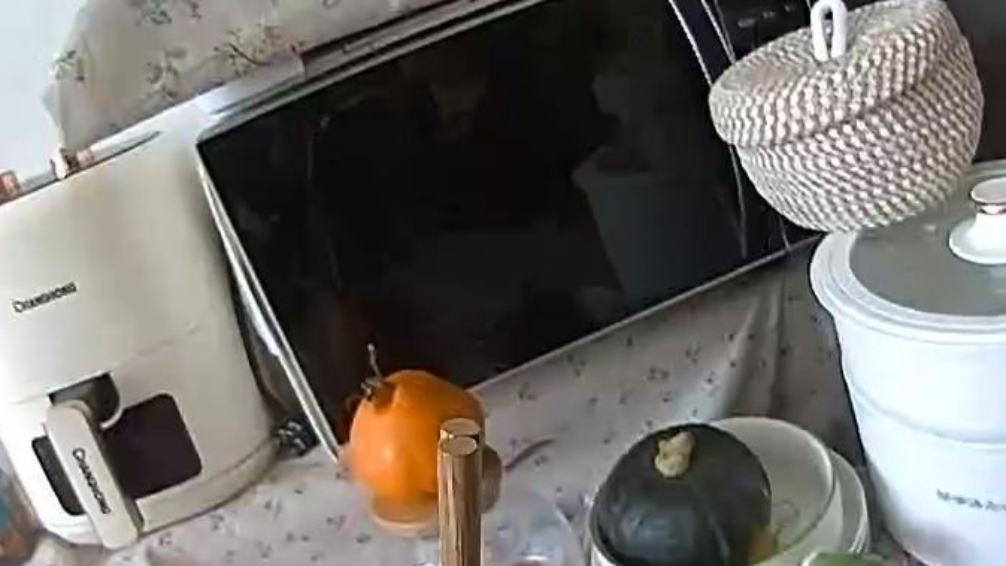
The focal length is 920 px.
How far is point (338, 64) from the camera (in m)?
0.57
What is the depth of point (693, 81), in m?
0.61
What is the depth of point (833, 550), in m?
0.47
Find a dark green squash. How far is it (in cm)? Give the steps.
Position in the image: (681, 507)
Endpoints: (596, 501), (770, 501)
Apparent span = 770 - 596 = 174 px
True span ≈ 10.0 cm
Distance from the camera = focal length * true span / apparent span = 920 * 10.0 / 174 = 52.9 cm
